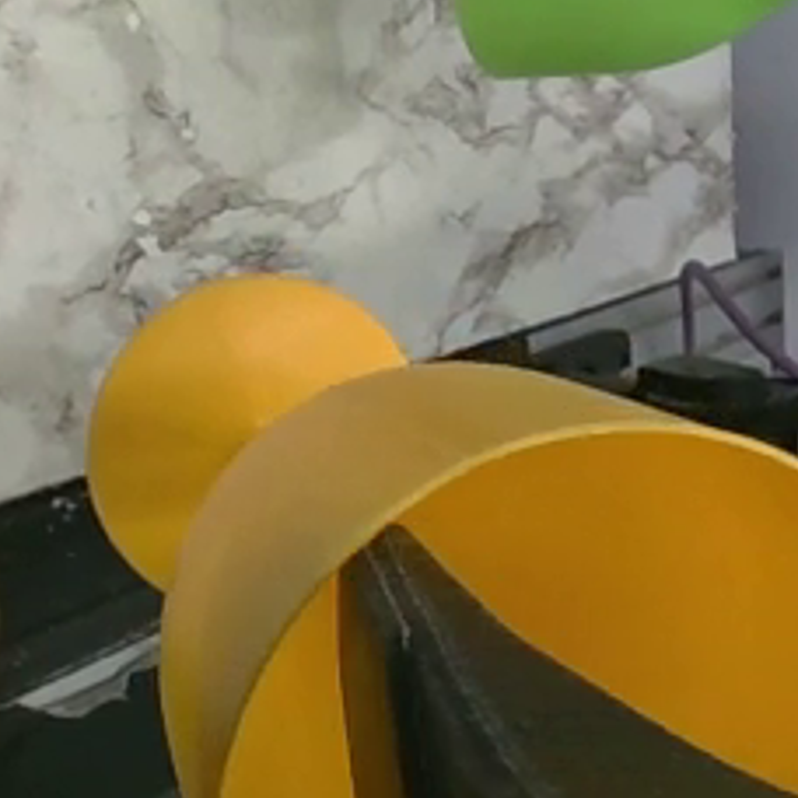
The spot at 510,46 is 97 mm above the tabletop.
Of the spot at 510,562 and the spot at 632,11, the spot at 632,11 is lower.
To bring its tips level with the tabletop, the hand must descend 251 mm.
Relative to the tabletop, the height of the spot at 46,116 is 0 mm.
